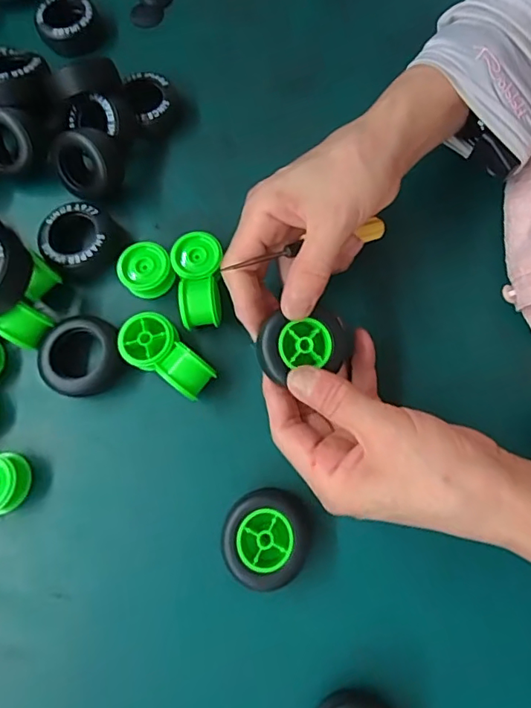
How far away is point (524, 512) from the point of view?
0.774ft

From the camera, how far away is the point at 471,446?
0.821ft

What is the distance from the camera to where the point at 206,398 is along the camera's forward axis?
344mm

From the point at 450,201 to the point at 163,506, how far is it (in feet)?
0.914

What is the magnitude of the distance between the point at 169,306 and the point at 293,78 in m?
0.215

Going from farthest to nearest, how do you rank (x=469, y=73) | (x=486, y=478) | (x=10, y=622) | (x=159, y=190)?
(x=159, y=190) → (x=10, y=622) → (x=469, y=73) → (x=486, y=478)

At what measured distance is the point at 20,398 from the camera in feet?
1.162

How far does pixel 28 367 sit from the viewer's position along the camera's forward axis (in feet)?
1.159

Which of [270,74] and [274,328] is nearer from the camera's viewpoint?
[274,328]

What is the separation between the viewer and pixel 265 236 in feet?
0.945

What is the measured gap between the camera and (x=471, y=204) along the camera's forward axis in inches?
13.53

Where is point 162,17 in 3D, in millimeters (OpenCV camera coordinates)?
(-89, -289, 397)

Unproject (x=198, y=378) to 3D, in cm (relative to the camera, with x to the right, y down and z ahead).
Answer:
(-3.9, 1.1, 32.2)

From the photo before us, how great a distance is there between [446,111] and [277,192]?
0.119m

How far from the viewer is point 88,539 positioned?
1.105 feet

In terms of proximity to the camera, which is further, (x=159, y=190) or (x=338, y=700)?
(x=159, y=190)

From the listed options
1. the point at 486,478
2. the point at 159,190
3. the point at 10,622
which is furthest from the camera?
the point at 159,190

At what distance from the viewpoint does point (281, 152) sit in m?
0.383

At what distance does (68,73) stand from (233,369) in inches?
9.01

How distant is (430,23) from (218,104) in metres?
0.207

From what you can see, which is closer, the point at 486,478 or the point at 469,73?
the point at 486,478

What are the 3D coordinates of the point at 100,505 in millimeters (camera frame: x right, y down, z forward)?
(-97, 85, 339)

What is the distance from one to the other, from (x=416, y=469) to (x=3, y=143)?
351 millimetres
